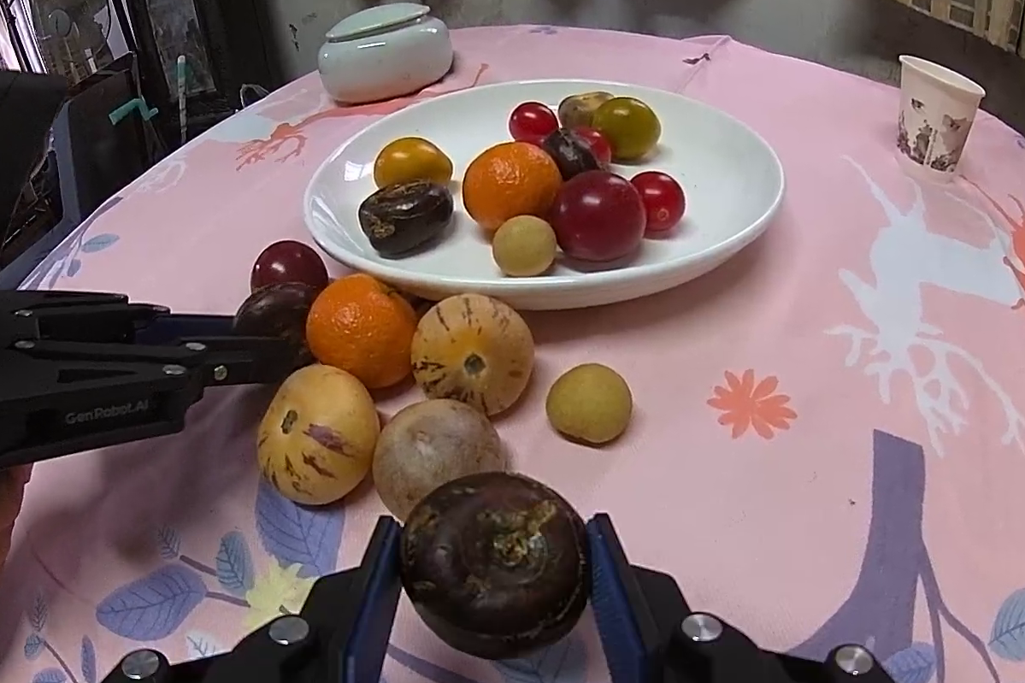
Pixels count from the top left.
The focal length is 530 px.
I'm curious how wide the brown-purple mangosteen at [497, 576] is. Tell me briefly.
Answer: Around 3.9 centimetres, I'd say.
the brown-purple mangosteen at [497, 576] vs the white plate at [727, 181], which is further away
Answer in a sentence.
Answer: The white plate is the farther one.
